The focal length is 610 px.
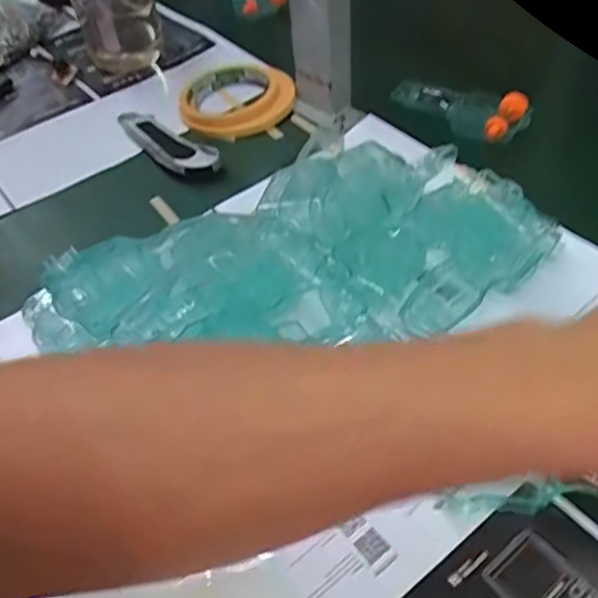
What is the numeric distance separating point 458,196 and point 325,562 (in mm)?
245

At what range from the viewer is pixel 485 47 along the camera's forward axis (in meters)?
0.884

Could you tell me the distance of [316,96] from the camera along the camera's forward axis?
55.6 cm

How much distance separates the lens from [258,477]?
18.8cm

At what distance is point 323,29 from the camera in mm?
512

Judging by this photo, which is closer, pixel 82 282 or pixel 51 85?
pixel 82 282

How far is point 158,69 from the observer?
69.2cm

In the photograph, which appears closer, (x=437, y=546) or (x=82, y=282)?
(x=437, y=546)

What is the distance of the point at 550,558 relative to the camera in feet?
0.945

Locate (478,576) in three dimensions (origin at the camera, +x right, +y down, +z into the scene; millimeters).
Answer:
(84, 130, 285)

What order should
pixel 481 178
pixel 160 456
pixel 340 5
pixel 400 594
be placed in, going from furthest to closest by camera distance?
pixel 340 5
pixel 481 178
pixel 400 594
pixel 160 456

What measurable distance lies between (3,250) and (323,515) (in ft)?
1.311

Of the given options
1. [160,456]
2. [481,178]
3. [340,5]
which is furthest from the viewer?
[340,5]

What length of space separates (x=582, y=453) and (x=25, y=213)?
453 mm

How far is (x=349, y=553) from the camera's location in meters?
0.297

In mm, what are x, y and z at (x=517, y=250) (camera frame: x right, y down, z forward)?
(138, -30, 384)

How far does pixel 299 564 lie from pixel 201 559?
9.9cm

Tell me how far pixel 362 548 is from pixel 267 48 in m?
0.690

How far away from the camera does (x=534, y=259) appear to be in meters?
0.395

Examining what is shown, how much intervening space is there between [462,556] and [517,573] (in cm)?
2.6

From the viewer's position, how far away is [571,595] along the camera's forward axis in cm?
27.7

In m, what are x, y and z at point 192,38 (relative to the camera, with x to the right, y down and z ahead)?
(-0.122, -0.297, 0.696)

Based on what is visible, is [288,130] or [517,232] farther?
[288,130]
